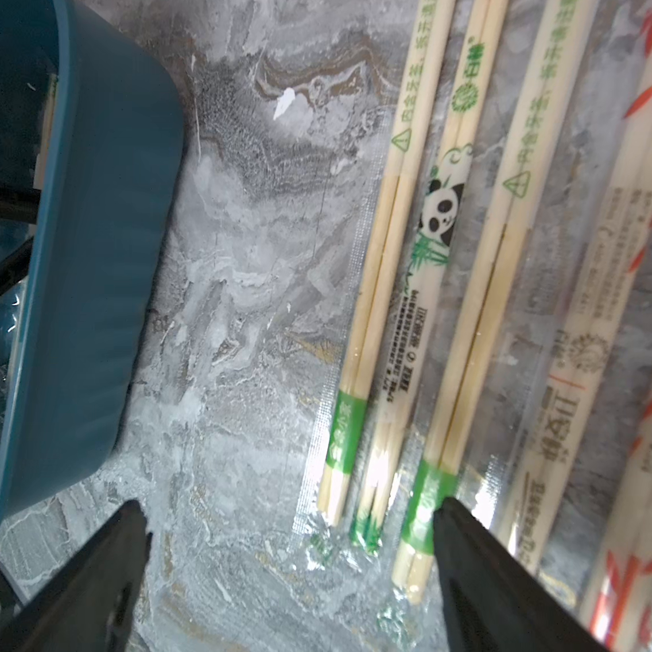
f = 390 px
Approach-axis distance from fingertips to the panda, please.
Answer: Something like 0.060 m.
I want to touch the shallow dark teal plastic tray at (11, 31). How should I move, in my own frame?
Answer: Go 0.157 m to the left, 0.118 m up and 0.187 m forward.
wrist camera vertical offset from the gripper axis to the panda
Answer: 0.061 m up.
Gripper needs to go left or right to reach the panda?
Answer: Right.
